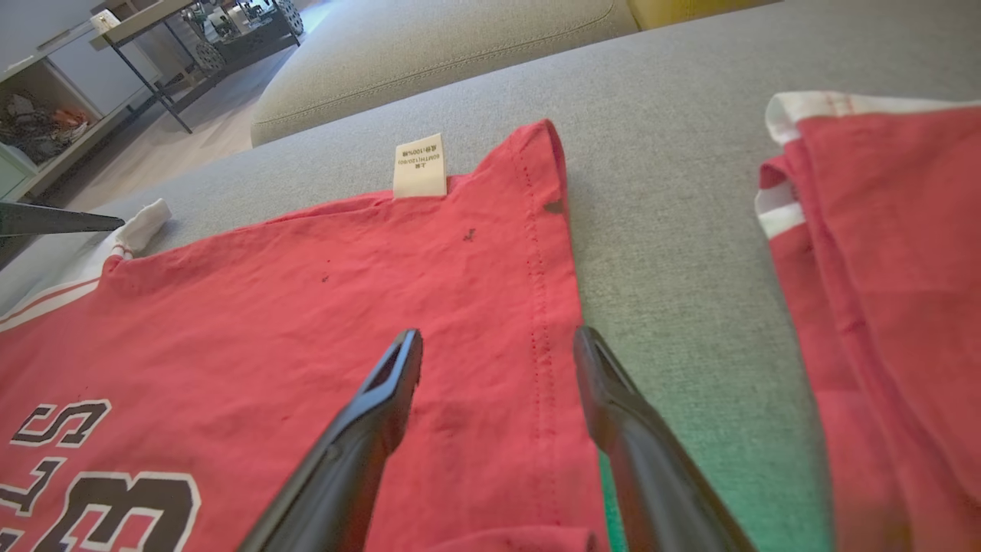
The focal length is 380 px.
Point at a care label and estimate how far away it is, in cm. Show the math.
Pixel: (419, 164)
Edge pixels: (394, 167), (445, 164)
Span in the image = √((445 − 394)² + (167 − 164)²) = 51 px
Actual span ≈ 2.7 cm
Distance from the camera = focal length × actual span ÷ span in the image = 380 × 2.7 ÷ 51 = 20.1 cm
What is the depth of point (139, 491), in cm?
13.6
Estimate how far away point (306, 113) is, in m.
0.496
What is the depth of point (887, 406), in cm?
7.4
